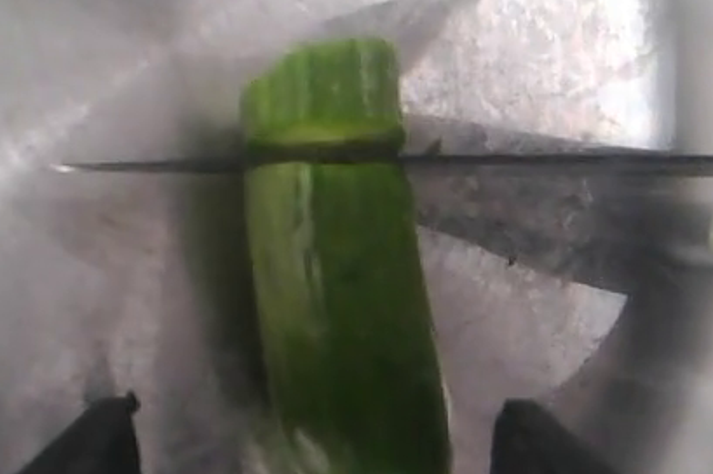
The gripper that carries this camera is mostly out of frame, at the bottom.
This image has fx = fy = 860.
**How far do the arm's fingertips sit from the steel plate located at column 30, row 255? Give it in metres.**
0.048 m

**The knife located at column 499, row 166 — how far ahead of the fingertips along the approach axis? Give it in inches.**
1.6 in

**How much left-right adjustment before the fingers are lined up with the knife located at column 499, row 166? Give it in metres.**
Right by 0.031 m

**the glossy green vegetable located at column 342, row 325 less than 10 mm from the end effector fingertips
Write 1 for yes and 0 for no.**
0

